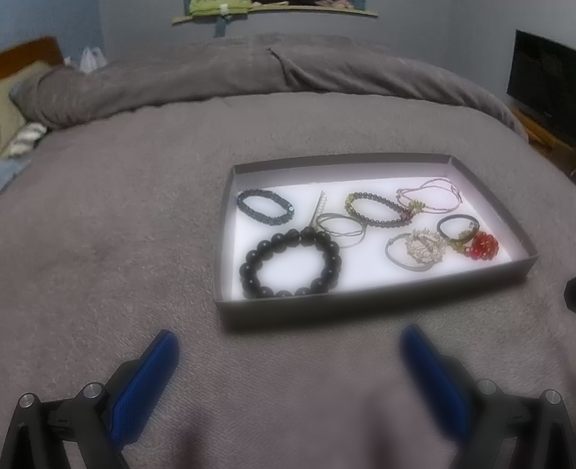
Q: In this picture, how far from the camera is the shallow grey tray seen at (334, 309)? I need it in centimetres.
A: 18
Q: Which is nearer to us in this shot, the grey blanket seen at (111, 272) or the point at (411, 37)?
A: grey blanket seen at (111, 272)
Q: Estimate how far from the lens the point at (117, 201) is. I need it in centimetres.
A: 34
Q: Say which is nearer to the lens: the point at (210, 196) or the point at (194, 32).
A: point at (210, 196)
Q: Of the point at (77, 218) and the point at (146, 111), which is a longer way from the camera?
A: point at (146, 111)
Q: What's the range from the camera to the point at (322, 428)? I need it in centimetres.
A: 14
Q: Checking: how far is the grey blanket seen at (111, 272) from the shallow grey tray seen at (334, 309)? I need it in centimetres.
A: 22
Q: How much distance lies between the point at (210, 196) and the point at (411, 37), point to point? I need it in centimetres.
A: 247
